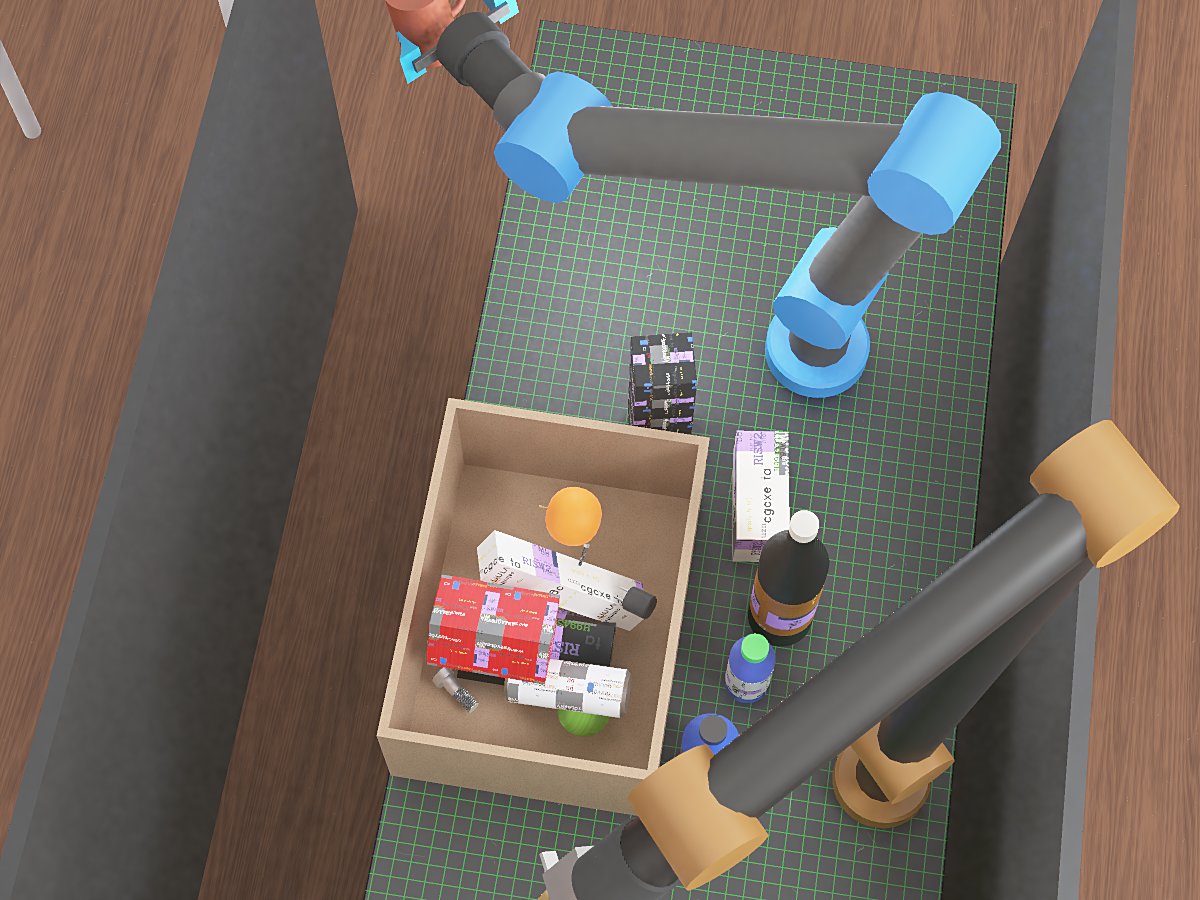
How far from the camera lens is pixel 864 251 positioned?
2.21 metres

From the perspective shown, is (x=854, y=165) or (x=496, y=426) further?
(x=496, y=426)

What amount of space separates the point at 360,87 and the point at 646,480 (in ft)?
4.13

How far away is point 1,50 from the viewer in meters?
3.17

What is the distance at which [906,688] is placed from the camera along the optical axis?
1689mm

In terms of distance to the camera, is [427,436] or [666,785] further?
[427,436]

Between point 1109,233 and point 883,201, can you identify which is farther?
point 1109,233

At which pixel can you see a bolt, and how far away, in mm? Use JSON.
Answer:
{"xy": [454, 688], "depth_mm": 2363}

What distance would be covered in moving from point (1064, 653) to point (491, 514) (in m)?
0.70

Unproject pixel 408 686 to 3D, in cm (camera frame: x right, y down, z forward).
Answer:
(-21.4, 26.4, 230.1)

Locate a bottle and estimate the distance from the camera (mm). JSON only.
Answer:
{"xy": [750, 668], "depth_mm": 2285}

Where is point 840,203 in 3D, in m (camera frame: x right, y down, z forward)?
(0.308, -0.316, 2.642)

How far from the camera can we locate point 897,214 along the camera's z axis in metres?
2.08

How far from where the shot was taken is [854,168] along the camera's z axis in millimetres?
2069

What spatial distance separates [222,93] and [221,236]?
0.584ft

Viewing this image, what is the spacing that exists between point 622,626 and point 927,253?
64.8 cm

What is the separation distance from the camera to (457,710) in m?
2.37

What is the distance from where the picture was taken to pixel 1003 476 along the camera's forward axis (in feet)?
9.19

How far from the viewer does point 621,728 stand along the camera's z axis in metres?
2.37
